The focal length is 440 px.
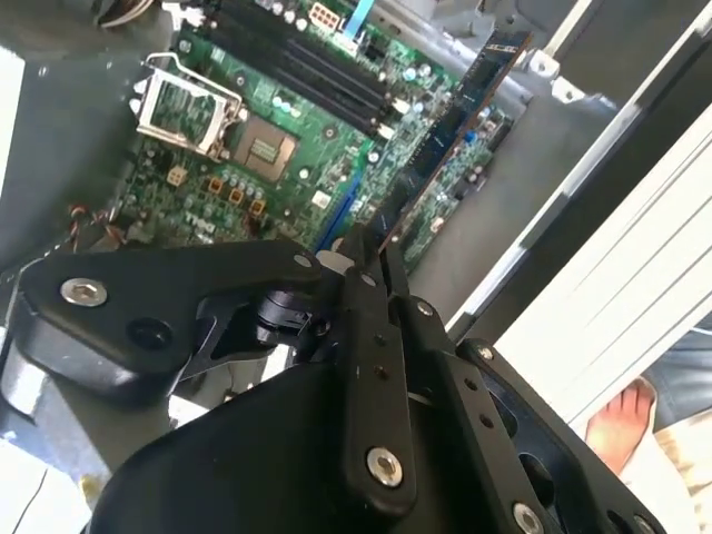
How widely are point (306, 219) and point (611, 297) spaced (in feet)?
1.02

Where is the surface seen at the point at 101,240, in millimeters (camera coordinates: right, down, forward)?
(-198, -20, 340)

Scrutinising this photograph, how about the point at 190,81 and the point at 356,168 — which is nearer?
the point at 190,81

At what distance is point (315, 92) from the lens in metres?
0.32

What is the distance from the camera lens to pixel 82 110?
25.4 cm

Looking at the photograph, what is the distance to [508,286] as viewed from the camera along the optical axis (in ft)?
0.74

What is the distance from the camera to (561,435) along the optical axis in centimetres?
9.3

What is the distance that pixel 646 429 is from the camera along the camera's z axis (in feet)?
2.67

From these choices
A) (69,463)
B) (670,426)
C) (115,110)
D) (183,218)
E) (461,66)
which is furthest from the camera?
(670,426)

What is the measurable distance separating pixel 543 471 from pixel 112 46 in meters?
0.32

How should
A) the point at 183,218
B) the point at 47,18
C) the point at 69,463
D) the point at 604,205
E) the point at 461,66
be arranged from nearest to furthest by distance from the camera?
the point at 69,463 < the point at 604,205 < the point at 47,18 < the point at 461,66 < the point at 183,218

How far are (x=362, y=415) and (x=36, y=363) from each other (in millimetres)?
50

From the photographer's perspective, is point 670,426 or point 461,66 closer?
point 461,66

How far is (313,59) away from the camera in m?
0.31

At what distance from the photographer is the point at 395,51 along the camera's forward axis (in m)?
0.32

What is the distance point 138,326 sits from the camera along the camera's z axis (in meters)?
0.07

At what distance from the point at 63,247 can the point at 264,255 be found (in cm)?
28.0

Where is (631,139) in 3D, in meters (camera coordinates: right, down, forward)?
(0.121, -0.056, 0.191)

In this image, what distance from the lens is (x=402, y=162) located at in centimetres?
35.3

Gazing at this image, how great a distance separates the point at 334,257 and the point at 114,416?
7.7 centimetres

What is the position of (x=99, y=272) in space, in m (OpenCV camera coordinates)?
(-0.044, 0.001, 0.075)

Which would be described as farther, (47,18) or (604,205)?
(47,18)

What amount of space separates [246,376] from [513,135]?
0.881 ft
